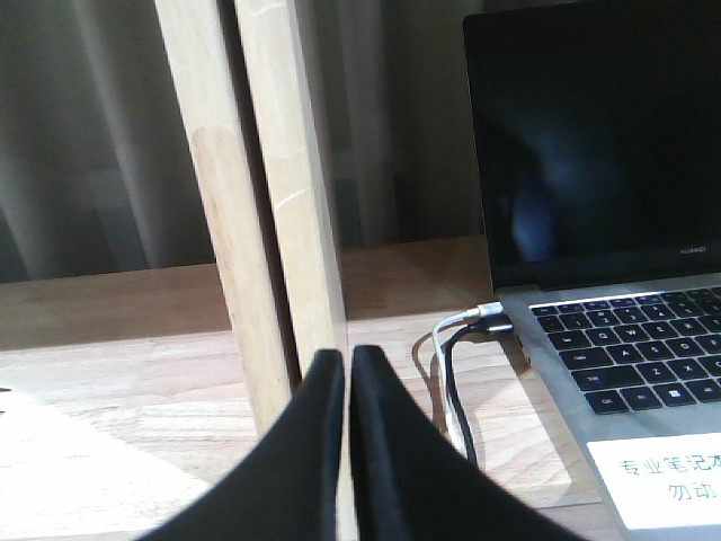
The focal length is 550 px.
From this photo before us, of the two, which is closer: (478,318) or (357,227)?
(478,318)

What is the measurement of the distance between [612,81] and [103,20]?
46.6 centimetres

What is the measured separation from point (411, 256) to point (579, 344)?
7.89 inches

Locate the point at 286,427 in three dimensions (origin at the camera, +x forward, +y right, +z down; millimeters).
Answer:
(85, -9, 27)

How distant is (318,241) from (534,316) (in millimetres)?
224

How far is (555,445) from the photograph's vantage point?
0.983ft

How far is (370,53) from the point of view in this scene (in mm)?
551

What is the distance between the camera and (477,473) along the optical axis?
73mm

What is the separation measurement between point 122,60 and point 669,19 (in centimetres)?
48.9

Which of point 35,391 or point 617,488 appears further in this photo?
point 35,391

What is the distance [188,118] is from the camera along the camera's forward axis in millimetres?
191

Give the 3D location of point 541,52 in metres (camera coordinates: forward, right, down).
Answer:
(0.423, 0.146, -0.146)

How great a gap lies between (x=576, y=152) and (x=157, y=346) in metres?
0.35

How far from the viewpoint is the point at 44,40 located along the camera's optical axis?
1.851ft

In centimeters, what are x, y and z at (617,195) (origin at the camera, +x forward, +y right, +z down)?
(42.6, 20.5, -3.8)

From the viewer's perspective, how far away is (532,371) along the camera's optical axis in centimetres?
35.7

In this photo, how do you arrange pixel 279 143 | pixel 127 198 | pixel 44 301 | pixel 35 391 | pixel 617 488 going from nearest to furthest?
pixel 279 143 → pixel 617 488 → pixel 35 391 → pixel 44 301 → pixel 127 198

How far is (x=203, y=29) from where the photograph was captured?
183 mm

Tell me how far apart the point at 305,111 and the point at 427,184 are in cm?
42.2

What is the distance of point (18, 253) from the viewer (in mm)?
631

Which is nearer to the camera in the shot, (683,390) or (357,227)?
(683,390)

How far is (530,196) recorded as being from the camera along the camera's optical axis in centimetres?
42.7

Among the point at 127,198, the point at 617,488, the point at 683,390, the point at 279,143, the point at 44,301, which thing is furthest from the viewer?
the point at 127,198
